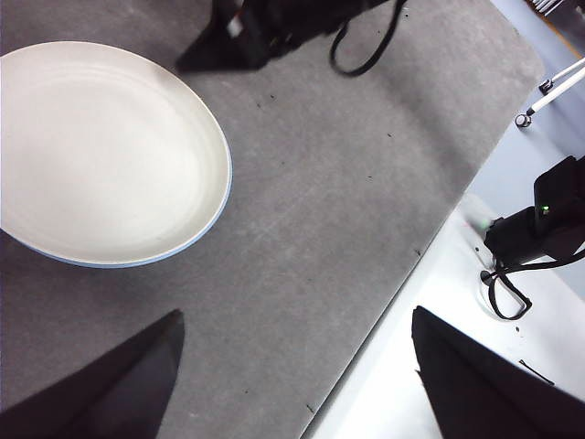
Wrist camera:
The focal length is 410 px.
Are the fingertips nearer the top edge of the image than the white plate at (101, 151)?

no

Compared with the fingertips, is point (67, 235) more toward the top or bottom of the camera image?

top

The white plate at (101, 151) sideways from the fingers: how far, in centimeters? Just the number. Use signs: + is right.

-15.9

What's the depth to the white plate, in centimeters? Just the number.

33.5

